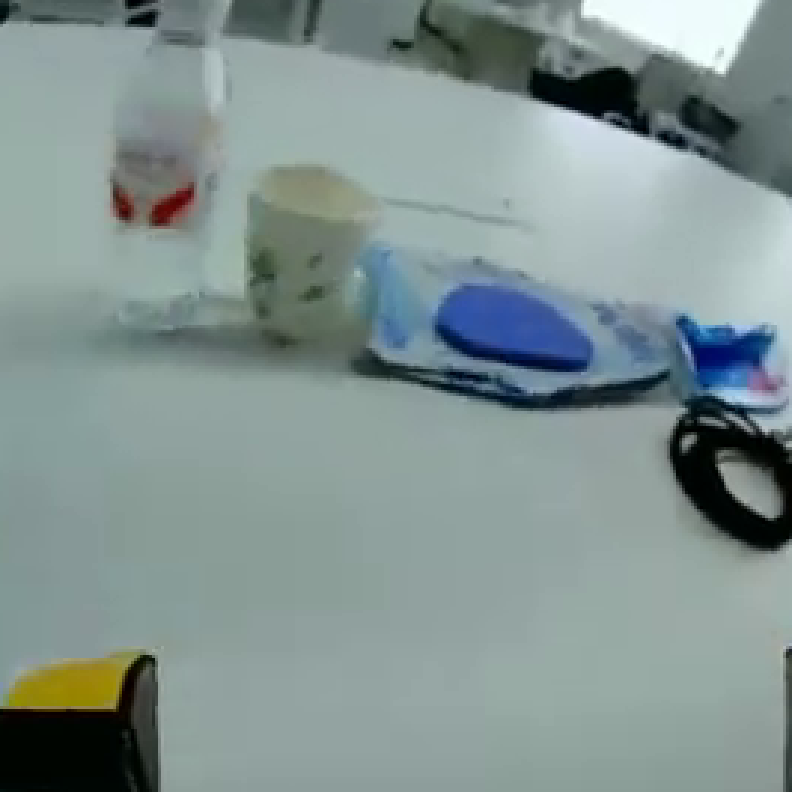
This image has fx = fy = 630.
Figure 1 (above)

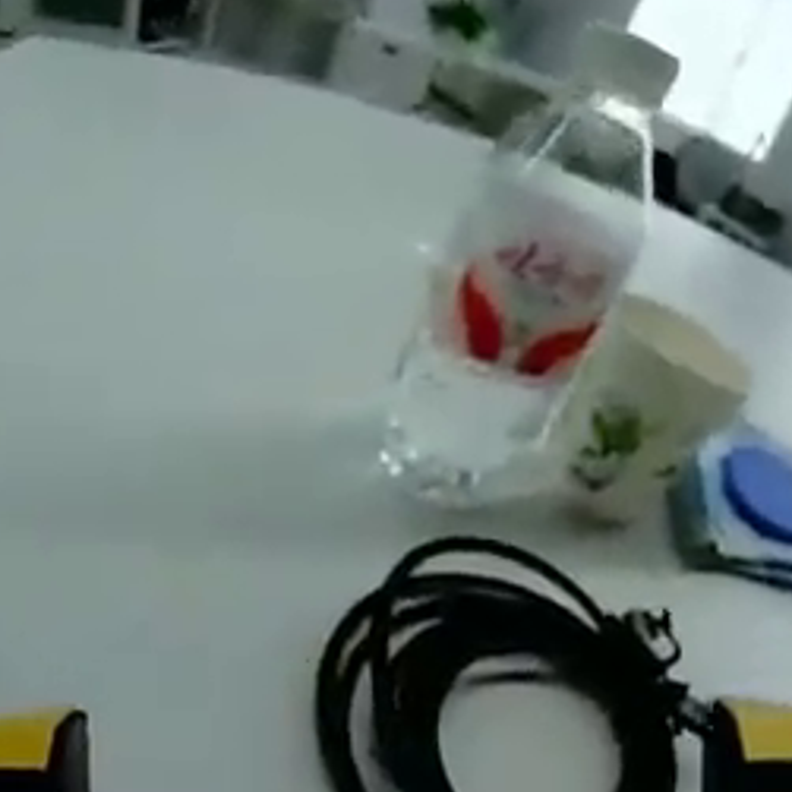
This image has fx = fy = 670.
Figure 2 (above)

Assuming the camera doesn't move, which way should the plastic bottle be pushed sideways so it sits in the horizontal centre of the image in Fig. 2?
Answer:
Left
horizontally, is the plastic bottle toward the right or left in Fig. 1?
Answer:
Left
